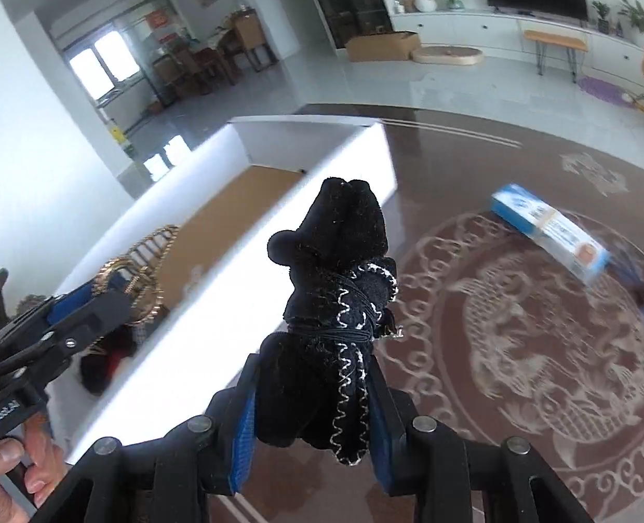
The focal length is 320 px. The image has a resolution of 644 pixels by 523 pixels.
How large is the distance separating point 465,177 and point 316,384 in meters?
0.389

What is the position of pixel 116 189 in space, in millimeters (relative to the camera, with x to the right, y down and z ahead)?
(-1325, -487, 1727)

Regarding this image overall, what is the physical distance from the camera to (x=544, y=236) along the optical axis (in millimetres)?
274

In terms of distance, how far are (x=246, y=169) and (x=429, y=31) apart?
276.0 cm

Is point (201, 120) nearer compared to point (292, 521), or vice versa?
point (292, 521)

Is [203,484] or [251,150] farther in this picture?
[251,150]

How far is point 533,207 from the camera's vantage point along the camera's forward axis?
0.294 m

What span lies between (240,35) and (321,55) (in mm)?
1109

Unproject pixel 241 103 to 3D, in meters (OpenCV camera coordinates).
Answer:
(-0.781, -1.595, 2.848)

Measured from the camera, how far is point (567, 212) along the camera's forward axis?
304 millimetres

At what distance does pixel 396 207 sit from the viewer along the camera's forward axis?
1.304ft

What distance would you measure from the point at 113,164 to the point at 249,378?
352.2 centimetres

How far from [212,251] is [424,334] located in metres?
0.310

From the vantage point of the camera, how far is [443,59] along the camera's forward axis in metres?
2.034

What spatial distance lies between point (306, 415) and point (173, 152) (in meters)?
2.962

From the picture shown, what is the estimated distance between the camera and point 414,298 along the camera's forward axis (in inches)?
11.96

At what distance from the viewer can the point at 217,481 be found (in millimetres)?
56

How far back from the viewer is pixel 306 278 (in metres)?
0.111

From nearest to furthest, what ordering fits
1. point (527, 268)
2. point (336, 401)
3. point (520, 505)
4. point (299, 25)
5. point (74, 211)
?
point (520, 505) → point (336, 401) → point (527, 268) → point (74, 211) → point (299, 25)

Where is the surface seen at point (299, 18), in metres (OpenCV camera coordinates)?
(-0.261, -3.434, 3.535)

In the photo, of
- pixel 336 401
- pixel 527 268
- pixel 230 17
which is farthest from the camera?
pixel 230 17

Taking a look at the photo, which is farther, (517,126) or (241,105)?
(241,105)

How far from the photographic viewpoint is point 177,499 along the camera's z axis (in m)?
0.046
